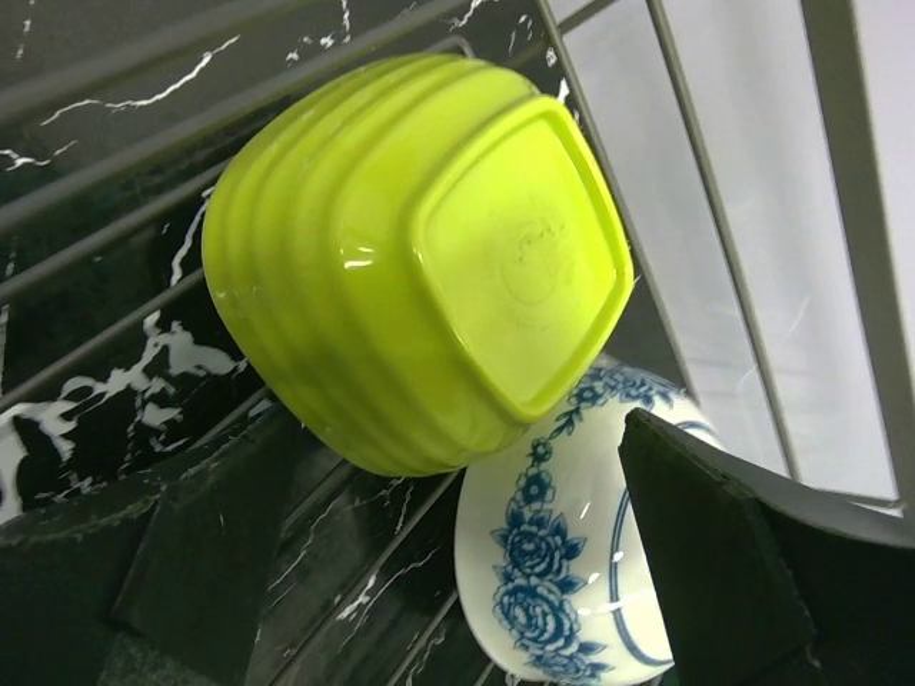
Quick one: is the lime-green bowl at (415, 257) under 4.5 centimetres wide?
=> no
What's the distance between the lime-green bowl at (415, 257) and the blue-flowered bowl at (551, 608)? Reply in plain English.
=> Measured point to point, the lime-green bowl at (415, 257) and the blue-flowered bowl at (551, 608) are 10.8 centimetres apart.
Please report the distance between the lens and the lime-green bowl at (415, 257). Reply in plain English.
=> Relative to the camera, the lime-green bowl at (415, 257) sits at a depth of 9.9 centimetres.
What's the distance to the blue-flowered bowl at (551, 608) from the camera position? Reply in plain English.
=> The distance from the camera to the blue-flowered bowl at (551, 608) is 15.4 centimetres.
